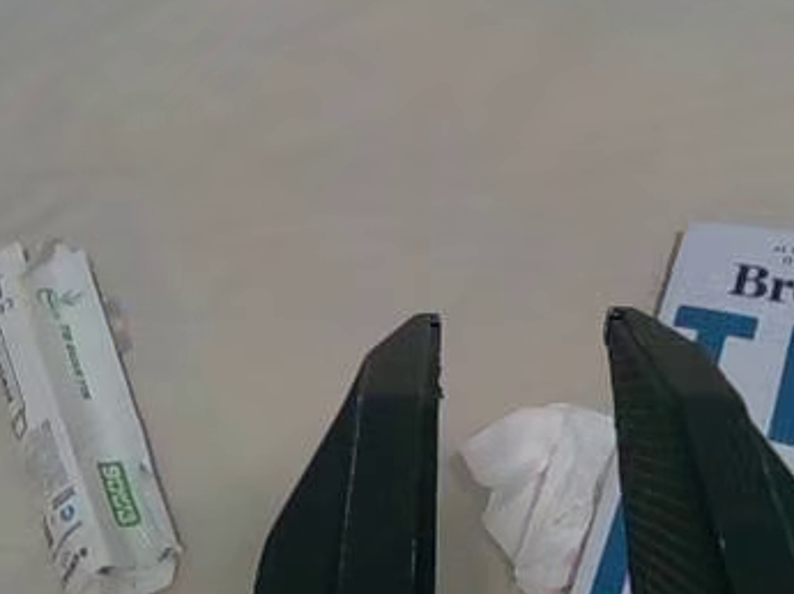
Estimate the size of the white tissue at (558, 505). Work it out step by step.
Actual span ≈ 4.4 cm
Edge pixels: (526, 408), (577, 561)
Span in the image = √((577 − 526)² + (561 − 408)²) = 161 px
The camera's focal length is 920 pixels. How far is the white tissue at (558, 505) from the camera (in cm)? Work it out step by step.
Distance from the camera = focal length × actual span ÷ span in the image = 920 × 4.4 ÷ 161 = 25.1 cm
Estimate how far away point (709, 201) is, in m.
0.321
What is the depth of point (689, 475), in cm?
7.7
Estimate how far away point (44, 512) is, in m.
0.278
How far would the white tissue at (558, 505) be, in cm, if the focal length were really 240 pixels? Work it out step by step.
Distance from the camera = focal length × actual span ÷ span in the image = 240 × 4.4 ÷ 161 = 6.6 cm
